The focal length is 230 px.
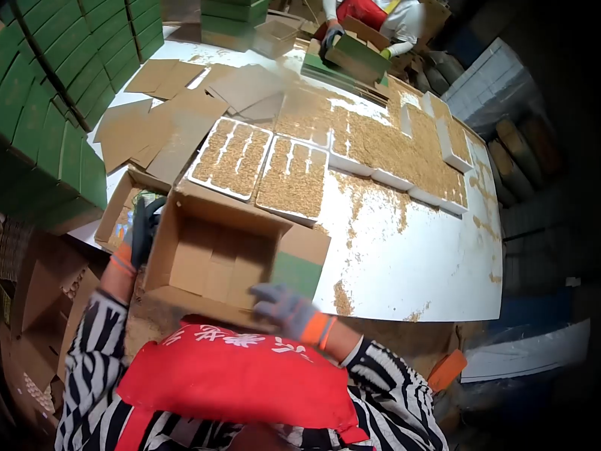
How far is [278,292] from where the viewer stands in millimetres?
396

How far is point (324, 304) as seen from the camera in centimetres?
65.6

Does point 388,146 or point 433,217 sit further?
point 433,217

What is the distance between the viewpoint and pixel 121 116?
0.60m

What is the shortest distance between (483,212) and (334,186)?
3.369 feet

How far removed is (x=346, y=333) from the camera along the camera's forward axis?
37.1cm

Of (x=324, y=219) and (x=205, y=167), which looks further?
(x=324, y=219)

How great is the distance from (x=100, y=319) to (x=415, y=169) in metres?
1.02

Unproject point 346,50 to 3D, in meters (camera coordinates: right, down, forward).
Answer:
(0.214, -0.740, 0.760)

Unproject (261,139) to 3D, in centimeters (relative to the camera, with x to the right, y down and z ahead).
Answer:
(-11.5, -25.7, 65.4)

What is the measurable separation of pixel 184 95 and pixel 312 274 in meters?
0.75

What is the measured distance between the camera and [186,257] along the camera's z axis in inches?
20.68

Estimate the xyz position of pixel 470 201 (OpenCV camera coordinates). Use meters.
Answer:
(0.959, -0.121, 1.024)

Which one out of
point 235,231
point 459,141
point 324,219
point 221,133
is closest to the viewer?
point 235,231

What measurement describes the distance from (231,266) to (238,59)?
2.939 ft

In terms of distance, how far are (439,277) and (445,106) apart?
3.407ft

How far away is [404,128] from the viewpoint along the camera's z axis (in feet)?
3.06

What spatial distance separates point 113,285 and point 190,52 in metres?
1.05

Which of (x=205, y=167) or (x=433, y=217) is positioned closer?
(x=205, y=167)

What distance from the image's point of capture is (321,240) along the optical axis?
2.092 feet

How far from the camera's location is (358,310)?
2.248 feet

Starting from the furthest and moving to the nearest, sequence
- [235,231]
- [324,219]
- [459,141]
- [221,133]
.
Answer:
[459,141], [324,219], [221,133], [235,231]

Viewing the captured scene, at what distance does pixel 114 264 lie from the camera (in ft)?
0.95
